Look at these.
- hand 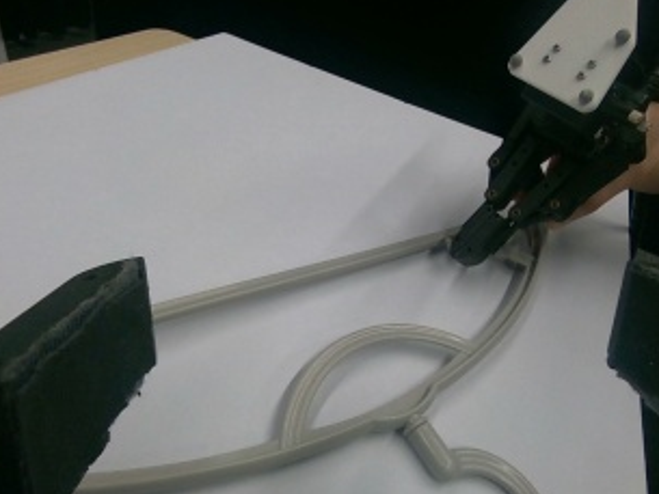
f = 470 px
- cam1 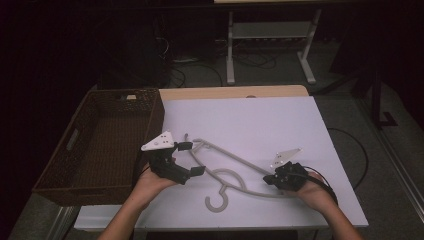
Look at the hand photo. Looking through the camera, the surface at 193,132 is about 39.1cm away.
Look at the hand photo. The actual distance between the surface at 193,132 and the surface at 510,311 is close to 28.4cm.
